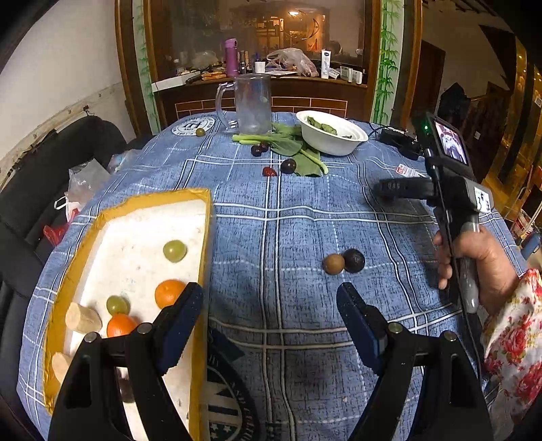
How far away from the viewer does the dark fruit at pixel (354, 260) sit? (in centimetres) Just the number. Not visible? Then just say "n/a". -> 20.0
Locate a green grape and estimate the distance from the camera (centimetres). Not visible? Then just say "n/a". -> (174, 250), 20.8 cm
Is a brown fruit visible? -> yes
